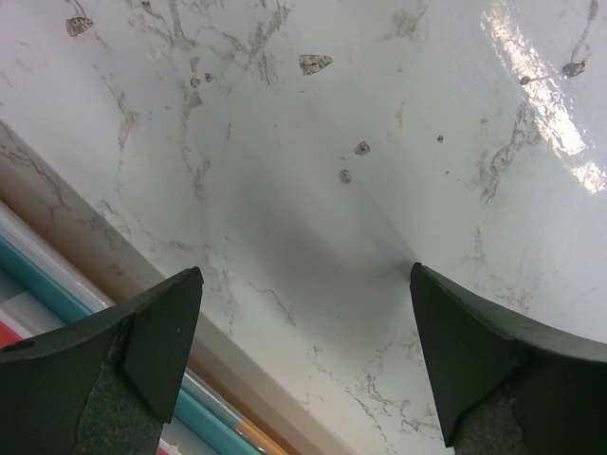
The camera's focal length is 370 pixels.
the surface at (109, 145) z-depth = 15 centimeters
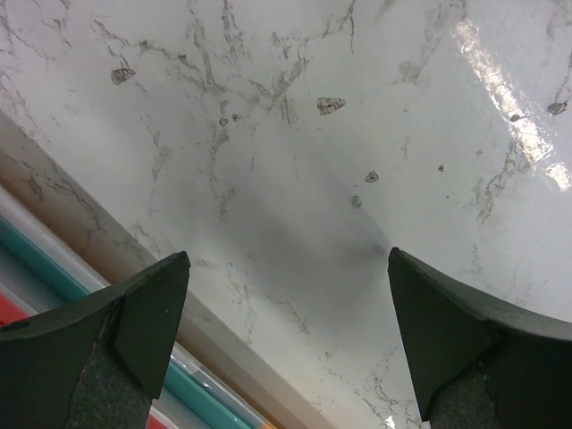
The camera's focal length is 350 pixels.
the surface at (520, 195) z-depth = 14 centimeters
